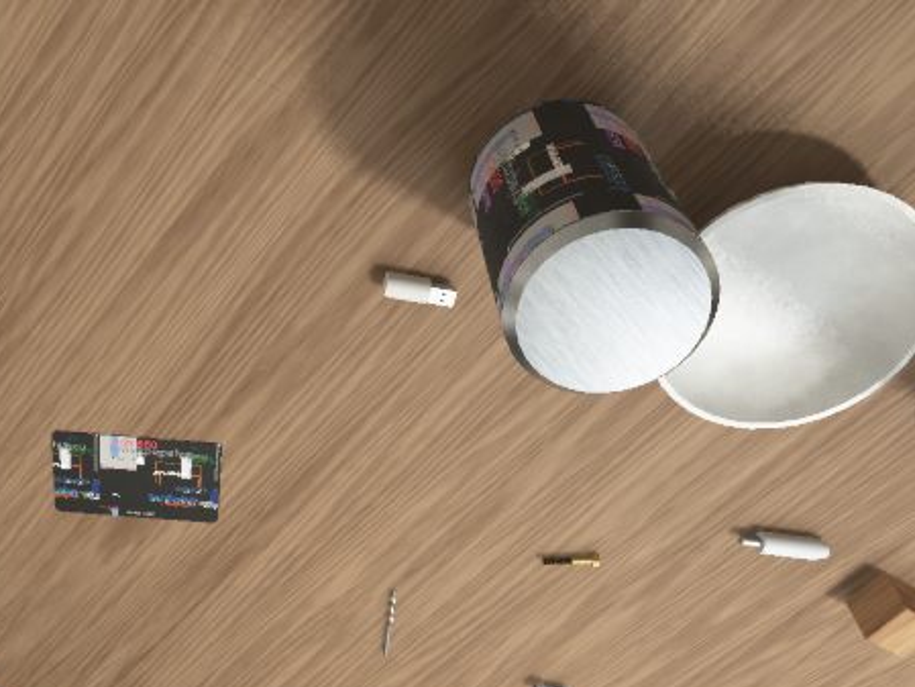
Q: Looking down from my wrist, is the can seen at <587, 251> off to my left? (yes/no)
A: No
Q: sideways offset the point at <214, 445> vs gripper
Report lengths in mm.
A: 52 mm left, roughly.
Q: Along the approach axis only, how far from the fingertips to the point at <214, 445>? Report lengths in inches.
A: 13.9 in from the fingertips.
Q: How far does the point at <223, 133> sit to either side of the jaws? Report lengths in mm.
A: Close to 41 mm left.
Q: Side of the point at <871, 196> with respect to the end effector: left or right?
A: Right, no doubt.
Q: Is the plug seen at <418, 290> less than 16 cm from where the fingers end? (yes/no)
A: No
